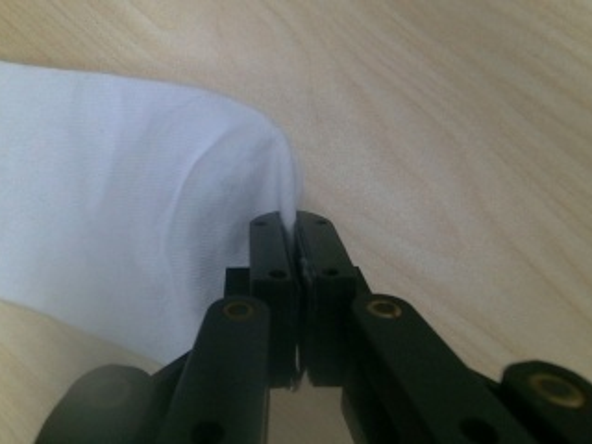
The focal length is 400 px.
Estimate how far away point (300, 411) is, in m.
0.14
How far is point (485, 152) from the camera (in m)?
0.13
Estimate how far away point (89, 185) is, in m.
0.13
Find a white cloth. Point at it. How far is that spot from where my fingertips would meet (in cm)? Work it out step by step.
Where the fingertips would meet: at (284, 245), depth ≈ 11.2 cm
White cloth: at (67, 189), depth ≈ 13.7 cm
Ahead = object depth − fingertip depth = 13.7 − 11.2 = 2.5 cm
Right of the fingertips ≈ -7.2 cm
Down from the fingertips ≈ -1.7 cm
Straight-line distance = √(ahead² + right² + down²) = √(2.5² + (-7.2)² + (-1.7)²) = 7.8 cm
